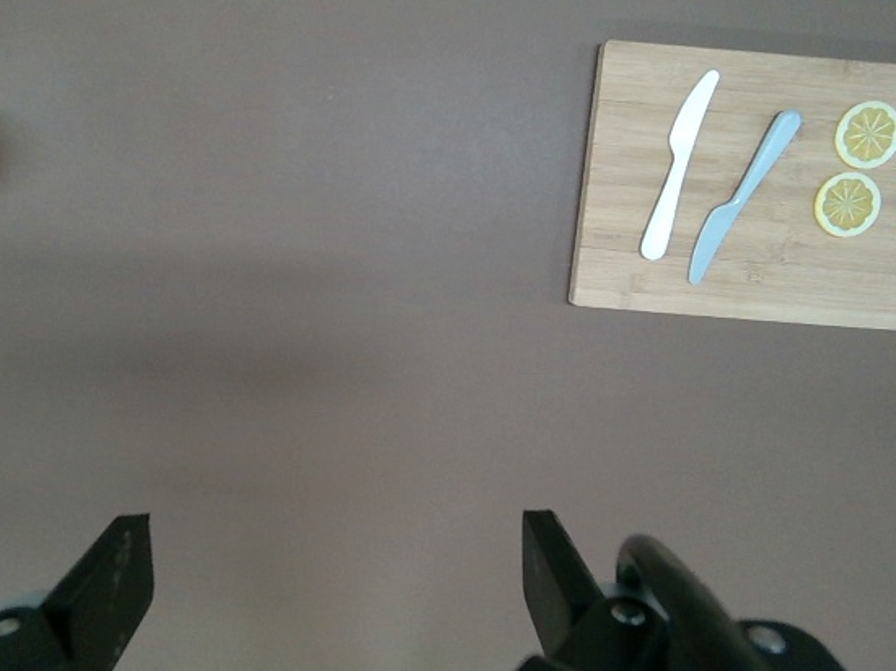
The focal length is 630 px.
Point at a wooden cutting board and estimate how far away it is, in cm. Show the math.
Pixel: (777, 269)
Endpoints: (732, 317), (754, 52)
Size in pixels = sqrt((754 - 732)^2 + (317 - 52)^2) = 266 px
Real size: about 23.9 cm
Depth = focal length * real size / size in pixels = 630 * 23.9 / 266 = 56.6 cm
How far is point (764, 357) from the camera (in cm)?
60.9
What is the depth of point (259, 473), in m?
0.623
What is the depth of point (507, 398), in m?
0.614
